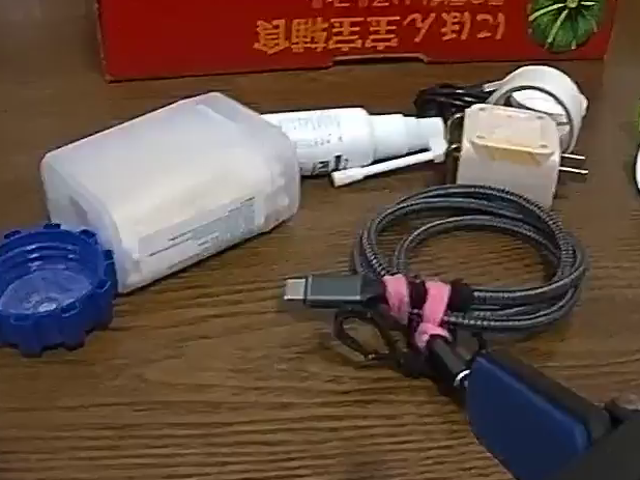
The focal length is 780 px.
How long is the frosted plastic container at (x=190, y=178), measured along its longest visible side?
I'd say 8.9 cm.

The blue ribbed cap at (x=34, y=290) is how far from the camera?
Approximately 26.8 cm.

